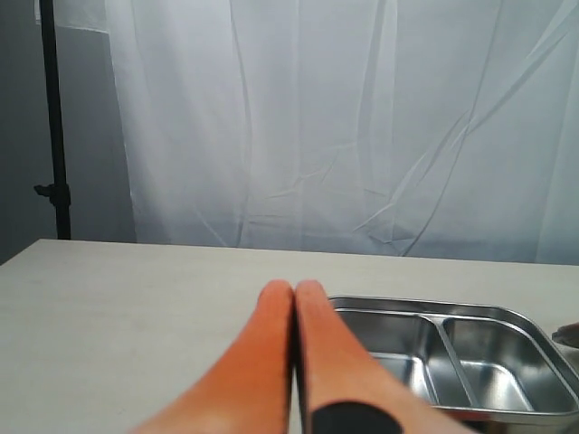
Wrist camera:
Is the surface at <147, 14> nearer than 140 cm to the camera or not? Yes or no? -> Yes.
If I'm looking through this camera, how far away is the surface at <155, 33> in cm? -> 68.2 cm.
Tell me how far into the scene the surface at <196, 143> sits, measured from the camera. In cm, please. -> 74.4 cm.
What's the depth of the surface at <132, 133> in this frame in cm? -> 74.7 cm.
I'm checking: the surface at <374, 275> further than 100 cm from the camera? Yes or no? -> No.
